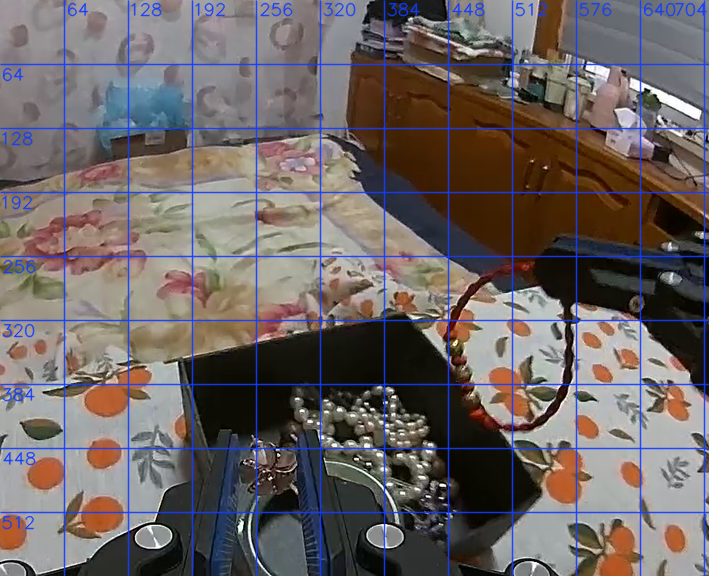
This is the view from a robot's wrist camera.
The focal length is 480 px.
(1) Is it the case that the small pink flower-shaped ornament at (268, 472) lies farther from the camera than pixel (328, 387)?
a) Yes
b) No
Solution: b) No
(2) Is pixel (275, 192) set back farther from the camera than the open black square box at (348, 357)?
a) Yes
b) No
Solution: a) Yes
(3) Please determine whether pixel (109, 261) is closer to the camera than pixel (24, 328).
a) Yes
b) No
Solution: b) No
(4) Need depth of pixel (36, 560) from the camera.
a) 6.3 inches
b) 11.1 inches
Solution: a) 6.3 inches
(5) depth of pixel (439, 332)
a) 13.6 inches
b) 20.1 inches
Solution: a) 13.6 inches
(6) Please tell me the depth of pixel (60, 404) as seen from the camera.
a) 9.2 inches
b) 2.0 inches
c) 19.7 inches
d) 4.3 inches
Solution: a) 9.2 inches
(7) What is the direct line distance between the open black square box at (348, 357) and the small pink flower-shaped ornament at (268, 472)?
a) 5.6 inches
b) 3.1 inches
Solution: a) 5.6 inches
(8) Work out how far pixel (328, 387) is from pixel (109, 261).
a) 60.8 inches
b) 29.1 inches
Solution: b) 29.1 inches
